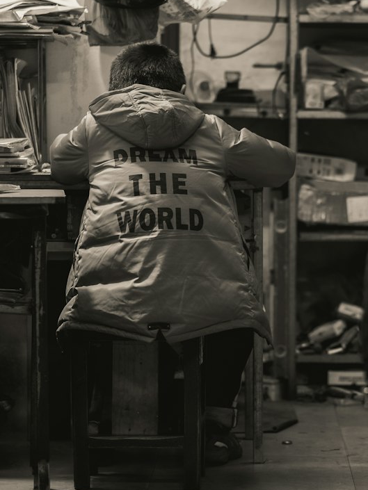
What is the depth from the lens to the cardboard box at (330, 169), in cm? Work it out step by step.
Edge pixels: (296, 166), (356, 171)
Real size across the view ≈ 29.9 cm
Apparent size = √((356 - 296)² + (171 - 166)²) = 60 px
Focal length ≈ 1130 px
Depth = focal length · real size / apparent size = 1130 · 29.9 / 60 = 563.1 cm
